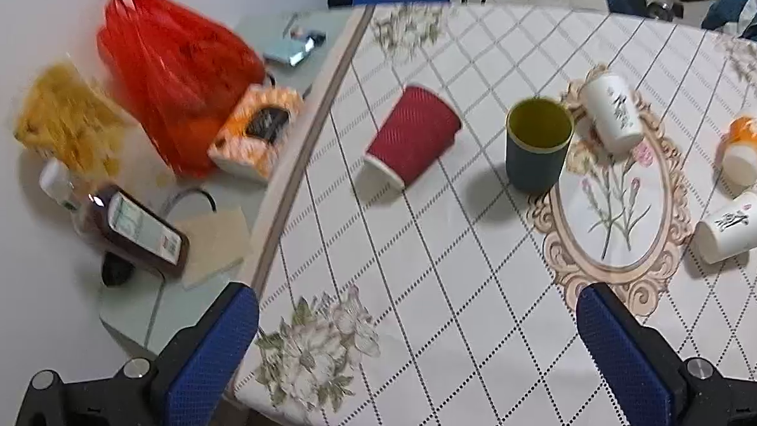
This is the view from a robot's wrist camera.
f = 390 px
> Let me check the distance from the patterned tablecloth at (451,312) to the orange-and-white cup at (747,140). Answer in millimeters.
436
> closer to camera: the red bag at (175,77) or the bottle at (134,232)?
bottle
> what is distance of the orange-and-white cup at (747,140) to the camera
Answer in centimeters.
36.6
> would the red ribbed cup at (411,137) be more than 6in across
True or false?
false
